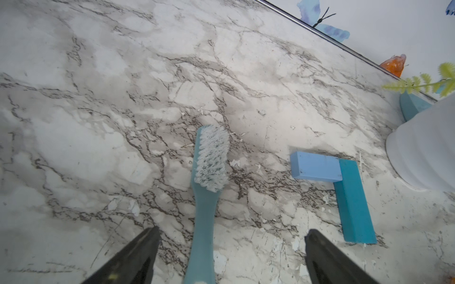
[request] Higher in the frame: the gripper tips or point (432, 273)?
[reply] the gripper tips
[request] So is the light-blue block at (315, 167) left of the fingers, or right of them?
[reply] right
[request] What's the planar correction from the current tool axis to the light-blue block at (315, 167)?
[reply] right by 10.3 cm and down by 2.2 cm
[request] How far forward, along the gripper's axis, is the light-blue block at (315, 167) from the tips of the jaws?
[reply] 9.9 cm
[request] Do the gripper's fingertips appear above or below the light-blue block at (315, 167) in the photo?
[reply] below
